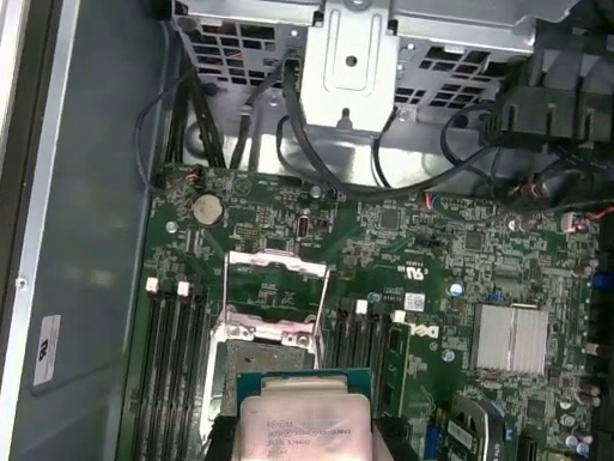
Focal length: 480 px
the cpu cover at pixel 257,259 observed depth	314 mm
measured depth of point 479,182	343 mm
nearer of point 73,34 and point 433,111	point 73,34
